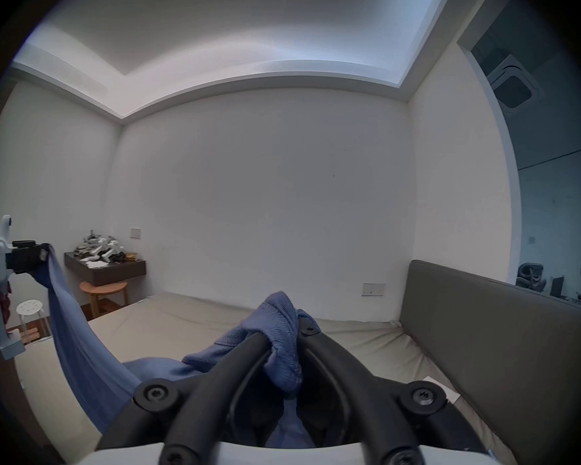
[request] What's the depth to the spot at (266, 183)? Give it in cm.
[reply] Roughly 133.4 centimetres
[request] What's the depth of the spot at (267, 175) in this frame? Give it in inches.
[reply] Roughly 52.5 inches
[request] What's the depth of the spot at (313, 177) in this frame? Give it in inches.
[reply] Roughly 51.1 inches
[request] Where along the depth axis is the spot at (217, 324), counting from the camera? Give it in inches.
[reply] Roughly 40.9 inches
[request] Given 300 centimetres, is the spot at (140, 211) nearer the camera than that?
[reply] Yes
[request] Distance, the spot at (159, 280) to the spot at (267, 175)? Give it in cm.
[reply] Roughly 135.3 centimetres
